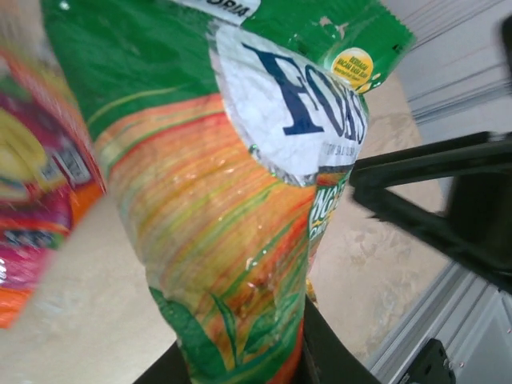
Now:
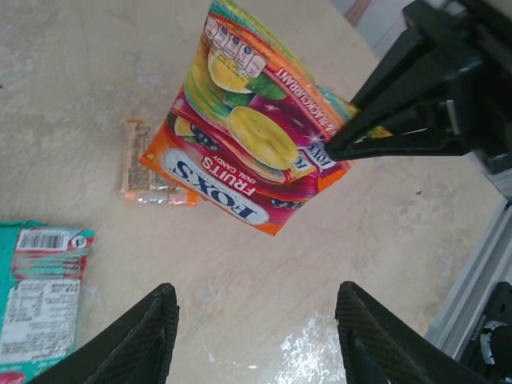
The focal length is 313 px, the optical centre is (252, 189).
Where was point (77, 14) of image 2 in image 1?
out of view
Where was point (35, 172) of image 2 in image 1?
out of view
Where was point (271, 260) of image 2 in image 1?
hidden
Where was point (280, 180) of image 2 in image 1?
moved
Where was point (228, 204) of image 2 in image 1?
moved
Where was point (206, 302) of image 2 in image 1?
[53, 313]
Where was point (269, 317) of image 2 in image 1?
[147, 347]
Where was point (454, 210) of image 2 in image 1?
[411, 248]
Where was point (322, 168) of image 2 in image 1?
moved
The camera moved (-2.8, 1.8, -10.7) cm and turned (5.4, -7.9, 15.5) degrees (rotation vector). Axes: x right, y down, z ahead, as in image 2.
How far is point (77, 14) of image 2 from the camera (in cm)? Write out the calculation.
Match in image 1: out of view, so can't triangulate
Depth ≈ 38.3 cm
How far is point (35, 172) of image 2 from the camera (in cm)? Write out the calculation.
Match in image 1: out of view, so can't triangulate
Depth ≈ 30.8 cm
